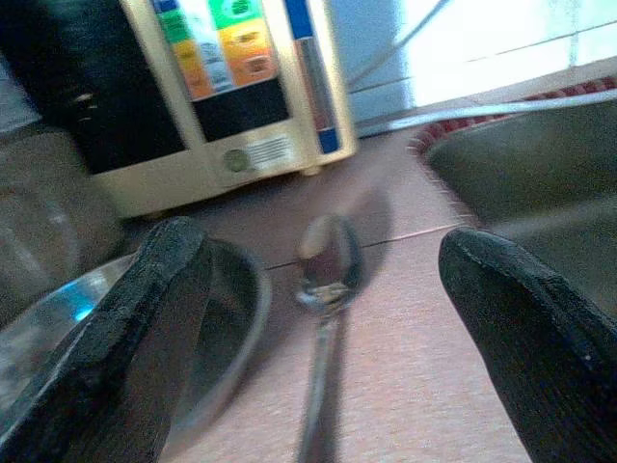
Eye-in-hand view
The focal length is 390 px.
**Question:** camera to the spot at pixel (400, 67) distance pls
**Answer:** 45.2 cm

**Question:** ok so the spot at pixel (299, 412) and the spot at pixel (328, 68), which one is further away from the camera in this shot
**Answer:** the spot at pixel (328, 68)

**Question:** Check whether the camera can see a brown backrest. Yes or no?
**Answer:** no

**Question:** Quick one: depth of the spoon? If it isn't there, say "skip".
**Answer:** 20.9 cm

